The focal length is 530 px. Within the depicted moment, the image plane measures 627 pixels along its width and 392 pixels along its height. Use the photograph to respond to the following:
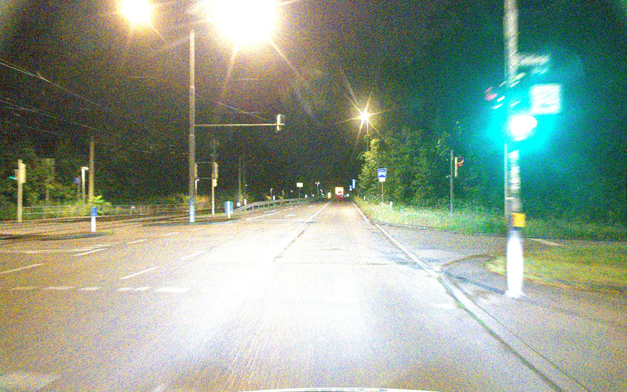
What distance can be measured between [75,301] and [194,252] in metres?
6.64

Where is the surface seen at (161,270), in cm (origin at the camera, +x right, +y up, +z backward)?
(-330, -155, -1105)

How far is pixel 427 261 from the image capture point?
40.9 ft

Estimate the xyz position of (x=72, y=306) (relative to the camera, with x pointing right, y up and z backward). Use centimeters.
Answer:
(-352, -154, -754)

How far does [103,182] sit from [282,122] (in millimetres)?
30903

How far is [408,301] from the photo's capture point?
805cm

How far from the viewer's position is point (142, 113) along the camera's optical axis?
57825 mm

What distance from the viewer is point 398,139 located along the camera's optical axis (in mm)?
41224

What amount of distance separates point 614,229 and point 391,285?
17.2 meters

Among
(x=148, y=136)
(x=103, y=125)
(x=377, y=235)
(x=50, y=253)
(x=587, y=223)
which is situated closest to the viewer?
(x=50, y=253)

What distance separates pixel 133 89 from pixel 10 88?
672 inches

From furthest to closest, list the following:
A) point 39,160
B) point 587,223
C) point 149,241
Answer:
point 39,160 → point 587,223 → point 149,241

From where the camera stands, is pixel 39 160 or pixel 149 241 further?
pixel 39 160

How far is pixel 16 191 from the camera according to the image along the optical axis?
3832cm

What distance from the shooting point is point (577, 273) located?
28.8 ft

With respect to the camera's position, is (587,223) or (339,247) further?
(587,223)

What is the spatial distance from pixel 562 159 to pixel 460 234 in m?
9.02

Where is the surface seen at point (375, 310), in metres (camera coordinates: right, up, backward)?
(0.79, -1.55, -7.29)

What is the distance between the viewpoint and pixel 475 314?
7.08 m

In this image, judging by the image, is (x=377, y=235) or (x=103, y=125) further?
(x=103, y=125)

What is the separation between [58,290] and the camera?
348 inches

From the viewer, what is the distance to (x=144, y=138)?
5692 centimetres

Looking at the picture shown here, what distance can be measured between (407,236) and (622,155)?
1333cm
